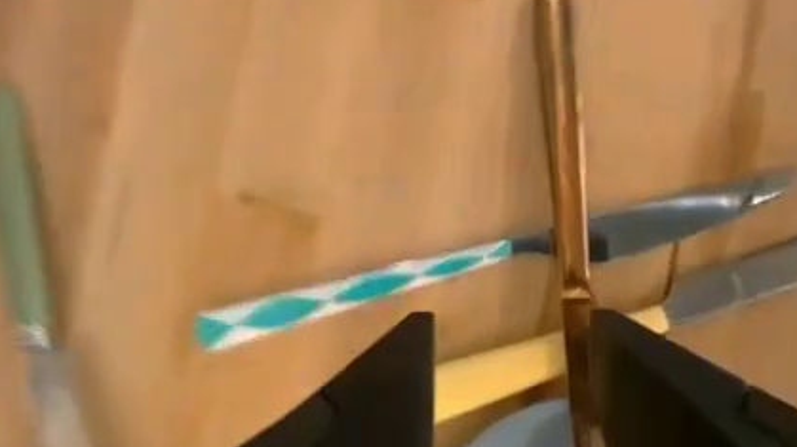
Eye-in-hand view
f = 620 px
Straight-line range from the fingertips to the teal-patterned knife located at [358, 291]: 0.128 m.
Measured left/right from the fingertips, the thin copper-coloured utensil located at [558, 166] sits 0.024 m right.
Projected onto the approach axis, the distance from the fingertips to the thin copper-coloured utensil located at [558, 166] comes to 0.129 m.
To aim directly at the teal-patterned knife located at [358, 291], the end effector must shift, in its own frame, down.
